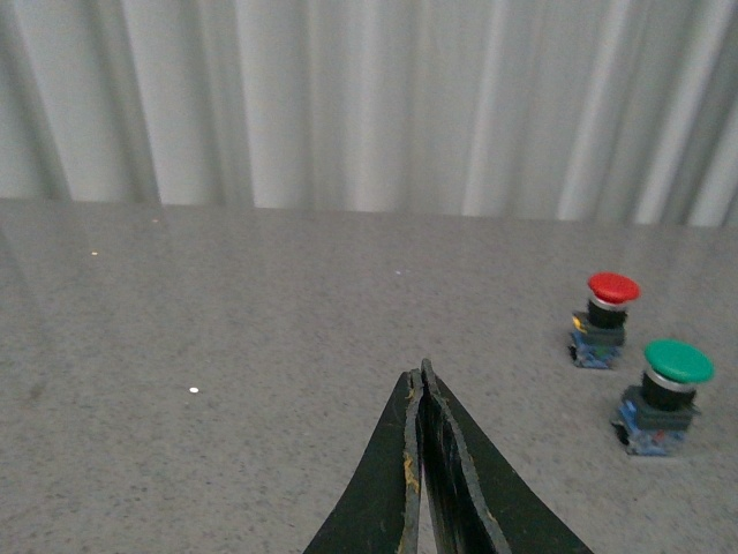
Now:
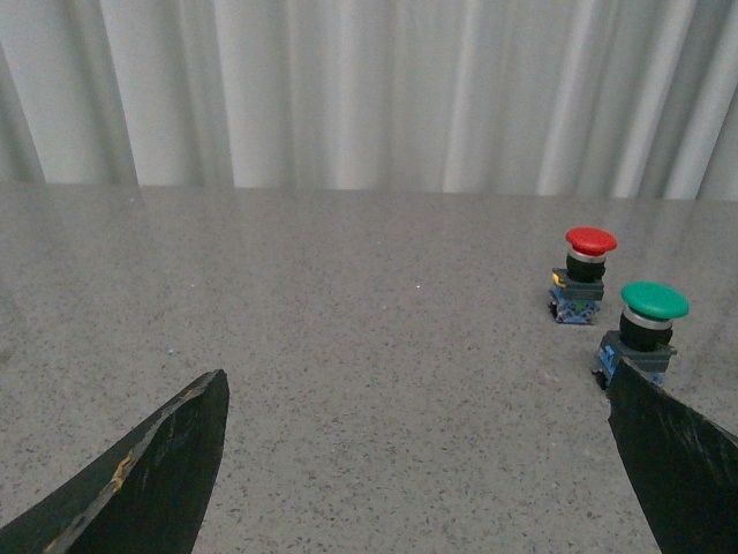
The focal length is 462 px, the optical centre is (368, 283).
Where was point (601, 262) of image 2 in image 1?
[623, 310]
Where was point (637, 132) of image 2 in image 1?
[661, 158]
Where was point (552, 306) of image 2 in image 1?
[572, 348]
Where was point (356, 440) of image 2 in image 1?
hidden
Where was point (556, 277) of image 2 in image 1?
[577, 322]
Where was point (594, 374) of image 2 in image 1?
[614, 426]
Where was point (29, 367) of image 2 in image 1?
[59, 404]
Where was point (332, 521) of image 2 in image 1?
out of view
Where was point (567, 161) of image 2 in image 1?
[589, 186]
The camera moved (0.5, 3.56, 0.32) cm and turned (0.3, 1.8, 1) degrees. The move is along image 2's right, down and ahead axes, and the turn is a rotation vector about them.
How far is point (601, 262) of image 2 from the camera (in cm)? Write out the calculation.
Match in image 1: (623, 310)
Lens distortion: small
With the camera's turn undone = (623, 310) rotated by (-0.3, -1.8, -1) degrees = (605, 308)
Parallax in y = 308 − 262 = 46 px
Pixels from centre = 308 − 283 = 25 px
Depth = (focal length × move down − pixels from centre × move ahead) ÷ parallax = (462 × 3.56 − 25 × 0.32) ÷ 46 = (1644.72 − 8) ÷ 46 = 1636.72 ÷ 46 = 35.6 cm
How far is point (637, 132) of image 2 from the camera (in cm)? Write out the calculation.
Match in image 1: (661, 158)
Lens distortion: small
With the camera's turn undone = (661, 158) rotated by (-0.3, -1.8, -1) degrees = (639, 158)
Parallax in y = 158 − 132 = 26 px
Pixels from centre = 158 − 283 = -125 px
Depth = (focal length × move down − pixels from centre × move ahead) ÷ parallax = (462 × 3.56 − (-125) × 0.32) ÷ 26 = (1644.72 − (-40)) ÷ 26 = 1684.72 ÷ 26 = 64.8 cm
